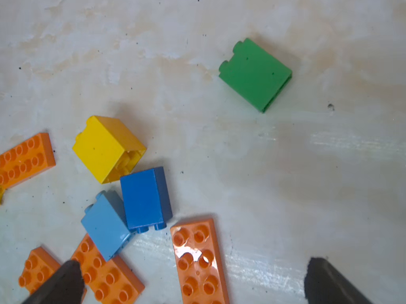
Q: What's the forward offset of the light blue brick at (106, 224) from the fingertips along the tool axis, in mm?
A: 94mm
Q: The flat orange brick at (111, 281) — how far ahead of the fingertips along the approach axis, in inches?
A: 2.9in
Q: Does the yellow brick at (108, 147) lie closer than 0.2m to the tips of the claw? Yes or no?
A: Yes
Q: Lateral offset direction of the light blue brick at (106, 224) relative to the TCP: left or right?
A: Left
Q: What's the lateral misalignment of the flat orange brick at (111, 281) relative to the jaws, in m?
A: Left 0.065m
